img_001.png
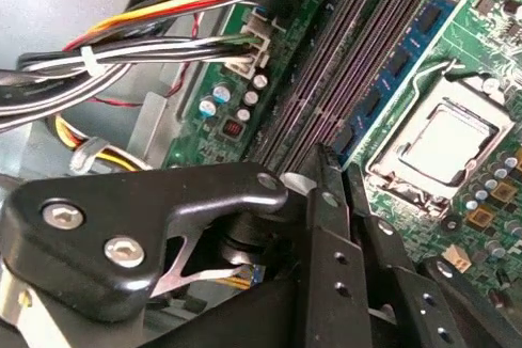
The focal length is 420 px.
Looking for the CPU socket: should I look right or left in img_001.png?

right

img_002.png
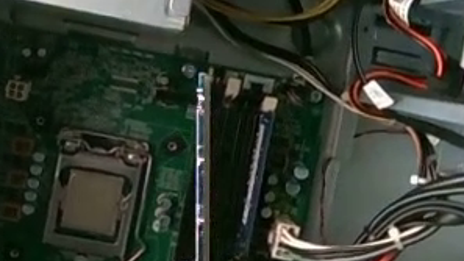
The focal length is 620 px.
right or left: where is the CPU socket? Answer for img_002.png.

left

